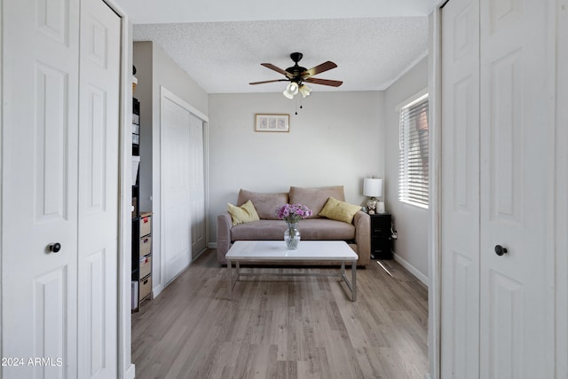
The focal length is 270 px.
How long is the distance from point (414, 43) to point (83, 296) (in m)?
3.48

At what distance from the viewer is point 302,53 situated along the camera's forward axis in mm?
3025

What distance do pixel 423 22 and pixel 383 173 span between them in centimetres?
239

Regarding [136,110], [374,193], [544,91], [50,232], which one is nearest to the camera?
[544,91]

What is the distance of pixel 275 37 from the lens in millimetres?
2695

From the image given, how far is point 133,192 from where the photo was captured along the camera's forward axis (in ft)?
8.08

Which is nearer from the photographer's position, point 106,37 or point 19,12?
point 19,12

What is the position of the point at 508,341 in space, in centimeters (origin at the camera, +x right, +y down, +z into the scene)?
(85, 57, 100)

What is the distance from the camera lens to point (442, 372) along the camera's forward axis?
56.2 inches

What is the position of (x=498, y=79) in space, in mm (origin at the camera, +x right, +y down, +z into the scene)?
(835, -429, 1039)

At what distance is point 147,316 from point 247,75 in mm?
3091

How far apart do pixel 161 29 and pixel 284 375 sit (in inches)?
121

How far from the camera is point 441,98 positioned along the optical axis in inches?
55.5

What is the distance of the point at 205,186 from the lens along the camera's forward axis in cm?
450

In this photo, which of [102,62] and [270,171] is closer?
[102,62]

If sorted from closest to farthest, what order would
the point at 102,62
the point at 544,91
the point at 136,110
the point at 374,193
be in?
the point at 544,91, the point at 102,62, the point at 136,110, the point at 374,193

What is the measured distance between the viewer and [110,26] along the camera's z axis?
56.2 inches

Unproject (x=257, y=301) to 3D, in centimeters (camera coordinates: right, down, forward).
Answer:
(-26, 112, 268)

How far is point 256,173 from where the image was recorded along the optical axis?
459cm

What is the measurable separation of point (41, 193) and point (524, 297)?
1834mm

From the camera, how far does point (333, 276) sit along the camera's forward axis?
3.31m

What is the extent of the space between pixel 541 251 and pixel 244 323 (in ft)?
6.72

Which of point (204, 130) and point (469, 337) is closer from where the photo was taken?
point (469, 337)
